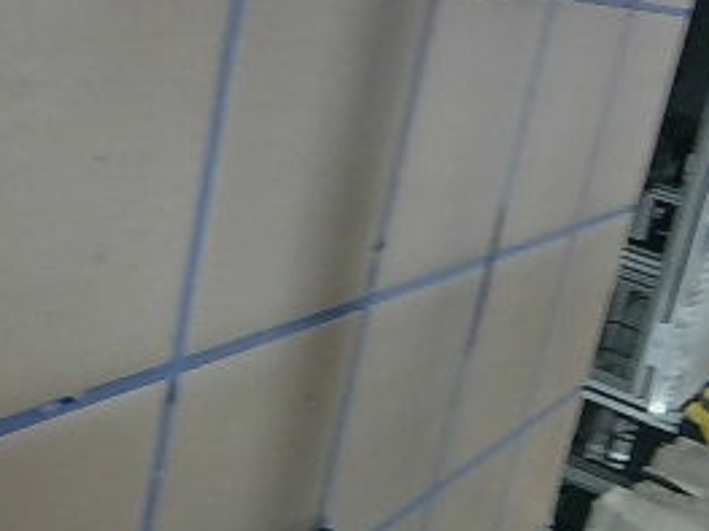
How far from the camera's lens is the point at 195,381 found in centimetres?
74.2

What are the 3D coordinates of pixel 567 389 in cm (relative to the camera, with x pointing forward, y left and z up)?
(153.4, -26.2, -15.3)

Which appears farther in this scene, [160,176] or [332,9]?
[332,9]

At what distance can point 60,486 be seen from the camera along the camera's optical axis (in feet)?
2.13

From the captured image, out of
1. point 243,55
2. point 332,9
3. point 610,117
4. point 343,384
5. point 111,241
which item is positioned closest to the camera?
point 111,241

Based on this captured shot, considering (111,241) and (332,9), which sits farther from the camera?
(332,9)

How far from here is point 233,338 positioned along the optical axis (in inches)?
30.05

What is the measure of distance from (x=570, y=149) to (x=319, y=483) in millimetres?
457

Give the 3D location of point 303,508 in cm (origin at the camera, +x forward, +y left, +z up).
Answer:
(94.2, 3.9, -18.4)

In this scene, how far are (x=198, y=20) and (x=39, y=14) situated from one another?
0.376ft

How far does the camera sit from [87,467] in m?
0.67

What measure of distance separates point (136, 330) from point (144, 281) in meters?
0.03

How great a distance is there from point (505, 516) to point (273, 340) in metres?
0.74

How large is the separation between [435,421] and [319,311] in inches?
12.73

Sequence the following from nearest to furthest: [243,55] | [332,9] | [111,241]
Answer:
[111,241], [243,55], [332,9]

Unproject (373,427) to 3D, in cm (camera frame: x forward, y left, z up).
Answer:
(101.1, -1.5, -13.2)

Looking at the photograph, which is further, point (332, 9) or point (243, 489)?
point (243, 489)

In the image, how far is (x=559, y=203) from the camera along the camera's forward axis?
4.128 ft

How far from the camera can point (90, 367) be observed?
2.104 ft

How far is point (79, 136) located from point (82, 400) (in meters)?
0.15

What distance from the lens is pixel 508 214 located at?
1128 millimetres

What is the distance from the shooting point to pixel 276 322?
807 mm

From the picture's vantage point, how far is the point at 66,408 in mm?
635
